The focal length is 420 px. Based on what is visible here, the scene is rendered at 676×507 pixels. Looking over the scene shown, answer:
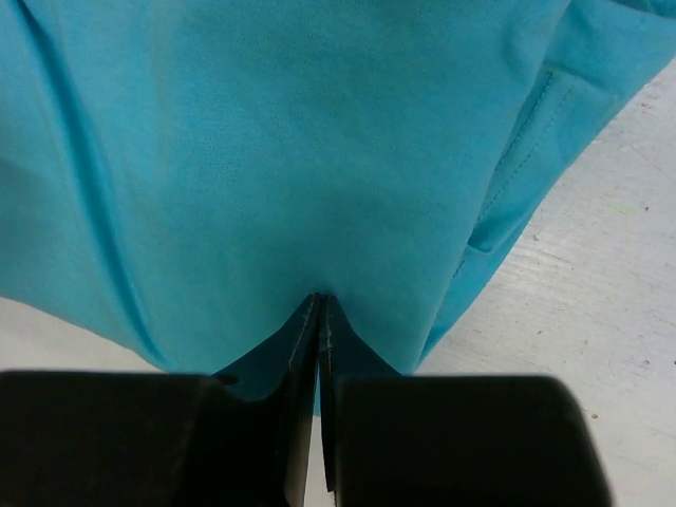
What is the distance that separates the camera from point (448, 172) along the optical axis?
12.4 cm

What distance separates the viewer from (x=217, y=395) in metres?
0.034

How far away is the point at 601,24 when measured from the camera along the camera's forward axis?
0.107m

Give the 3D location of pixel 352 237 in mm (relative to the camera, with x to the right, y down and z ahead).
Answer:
(5, -8, 138)

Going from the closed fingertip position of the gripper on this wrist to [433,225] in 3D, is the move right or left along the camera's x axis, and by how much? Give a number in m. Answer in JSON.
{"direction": "right", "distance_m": 0.036}

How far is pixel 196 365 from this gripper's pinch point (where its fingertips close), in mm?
61

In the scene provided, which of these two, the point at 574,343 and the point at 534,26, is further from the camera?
the point at 574,343

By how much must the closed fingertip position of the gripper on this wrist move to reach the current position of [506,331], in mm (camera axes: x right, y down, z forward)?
(79, 14, 29)

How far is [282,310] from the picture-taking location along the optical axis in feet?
0.500

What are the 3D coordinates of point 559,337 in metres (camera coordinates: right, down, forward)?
(0.094, 0.033, 0.175)

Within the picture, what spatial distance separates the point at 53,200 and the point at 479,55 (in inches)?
5.88

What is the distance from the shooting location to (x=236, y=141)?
5.03 inches

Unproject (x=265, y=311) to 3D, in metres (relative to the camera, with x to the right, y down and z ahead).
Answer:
(-0.027, 0.019, 0.153)

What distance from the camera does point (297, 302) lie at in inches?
5.93

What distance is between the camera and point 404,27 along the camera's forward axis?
4.27 inches

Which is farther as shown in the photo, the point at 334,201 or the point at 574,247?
the point at 574,247

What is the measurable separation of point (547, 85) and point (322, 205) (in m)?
0.075

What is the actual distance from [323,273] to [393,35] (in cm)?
7.6

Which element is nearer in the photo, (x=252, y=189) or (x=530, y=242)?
(x=252, y=189)

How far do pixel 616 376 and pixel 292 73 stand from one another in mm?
179

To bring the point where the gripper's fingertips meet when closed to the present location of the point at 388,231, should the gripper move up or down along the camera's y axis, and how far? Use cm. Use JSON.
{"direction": "up", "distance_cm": 2.6}

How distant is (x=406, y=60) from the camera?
0.369 ft

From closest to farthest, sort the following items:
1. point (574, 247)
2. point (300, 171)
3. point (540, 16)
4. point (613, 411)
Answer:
point (540, 16), point (300, 171), point (574, 247), point (613, 411)

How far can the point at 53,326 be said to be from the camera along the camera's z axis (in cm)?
23.3

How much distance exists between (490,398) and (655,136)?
151 millimetres

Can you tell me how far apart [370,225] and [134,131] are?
81mm

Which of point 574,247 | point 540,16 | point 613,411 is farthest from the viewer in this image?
point 613,411
